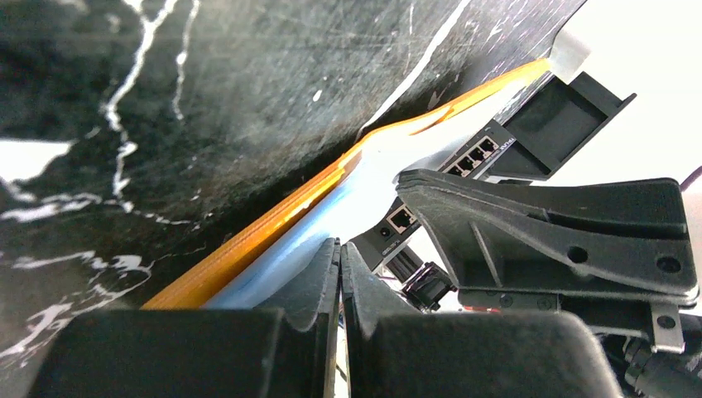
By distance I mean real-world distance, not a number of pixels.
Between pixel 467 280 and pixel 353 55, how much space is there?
0.164 m

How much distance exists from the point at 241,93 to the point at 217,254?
0.125ft

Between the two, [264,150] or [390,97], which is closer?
[264,150]

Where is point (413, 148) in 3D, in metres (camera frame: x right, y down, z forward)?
(0.025, -0.020, 0.131)

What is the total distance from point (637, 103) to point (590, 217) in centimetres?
68.8

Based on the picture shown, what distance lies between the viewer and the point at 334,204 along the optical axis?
0.102 meters

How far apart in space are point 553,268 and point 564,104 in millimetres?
318

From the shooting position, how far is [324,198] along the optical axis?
0.097 m

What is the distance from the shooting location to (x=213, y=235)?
81 millimetres

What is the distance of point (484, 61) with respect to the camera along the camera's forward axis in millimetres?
134

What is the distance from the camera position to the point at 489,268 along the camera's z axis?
192mm

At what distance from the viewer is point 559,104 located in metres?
0.413

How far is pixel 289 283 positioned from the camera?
9.4 cm

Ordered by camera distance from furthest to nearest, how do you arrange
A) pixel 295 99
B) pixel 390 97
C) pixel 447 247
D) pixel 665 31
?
pixel 665 31 → pixel 447 247 → pixel 390 97 → pixel 295 99

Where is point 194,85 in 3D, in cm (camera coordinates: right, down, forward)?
(-1.8, -1.4, 4.4)

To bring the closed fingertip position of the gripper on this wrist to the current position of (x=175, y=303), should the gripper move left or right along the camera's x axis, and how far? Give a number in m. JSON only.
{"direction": "left", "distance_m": 0.032}

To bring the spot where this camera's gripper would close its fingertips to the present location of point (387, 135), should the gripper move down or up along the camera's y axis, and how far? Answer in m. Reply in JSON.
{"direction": "up", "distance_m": 0.037}

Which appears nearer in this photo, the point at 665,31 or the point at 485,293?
the point at 485,293

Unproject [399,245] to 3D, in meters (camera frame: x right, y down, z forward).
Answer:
(0.033, 0.026, 0.216)

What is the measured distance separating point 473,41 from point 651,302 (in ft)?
0.473

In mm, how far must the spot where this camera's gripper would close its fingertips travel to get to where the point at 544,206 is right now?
97

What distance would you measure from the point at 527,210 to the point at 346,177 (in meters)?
0.106

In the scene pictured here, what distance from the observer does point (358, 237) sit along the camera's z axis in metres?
0.217

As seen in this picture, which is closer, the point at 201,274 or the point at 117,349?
the point at 117,349

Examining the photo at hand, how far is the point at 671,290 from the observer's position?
5.58 inches

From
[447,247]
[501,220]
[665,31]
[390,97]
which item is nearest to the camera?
[390,97]

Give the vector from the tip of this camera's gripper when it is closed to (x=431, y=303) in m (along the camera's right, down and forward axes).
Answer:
(0.155, 0.158, 0.477)
